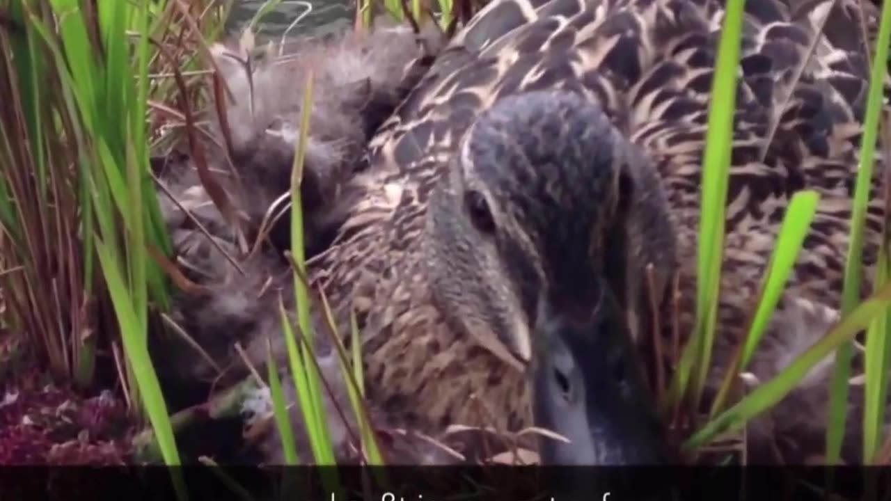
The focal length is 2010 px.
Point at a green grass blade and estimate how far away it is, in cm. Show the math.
Location: (139, 354)
Endpoints: (100, 238), (175, 465)
Size in pixels = sqrt((175 - 100)**2 + (465 - 238)**2) = 239 px
True size ~ 4.6 cm
Depth = focal length * true size / size in pixels = 2010 * 4.6 / 239 = 38.7 cm
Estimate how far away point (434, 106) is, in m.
0.51
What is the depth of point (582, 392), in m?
0.38
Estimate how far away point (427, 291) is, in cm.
46.4
